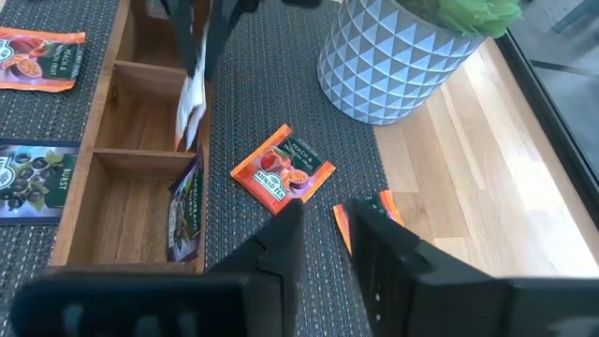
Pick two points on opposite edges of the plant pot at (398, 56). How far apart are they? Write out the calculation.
Actual span: about 12.2 cm
Opposite edges: (326, 40), (439, 86)
Span in the image = sqrt((439 - 326)^2 + (86 - 40)^2) = 122 px
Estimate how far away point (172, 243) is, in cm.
20.9
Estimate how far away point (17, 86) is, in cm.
24.3
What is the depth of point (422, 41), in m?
0.24
